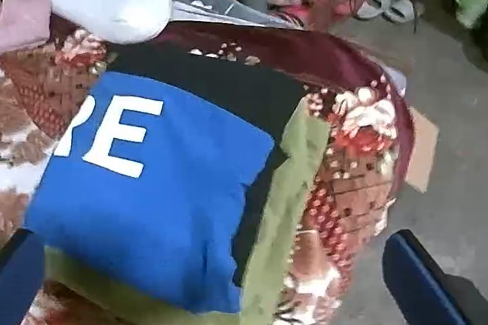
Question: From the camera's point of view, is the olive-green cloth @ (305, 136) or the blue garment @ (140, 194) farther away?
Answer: The olive-green cloth.

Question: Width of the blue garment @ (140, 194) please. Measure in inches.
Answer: About 9.5 in.

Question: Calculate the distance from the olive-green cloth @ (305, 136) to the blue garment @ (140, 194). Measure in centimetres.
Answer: About 24.2 cm.

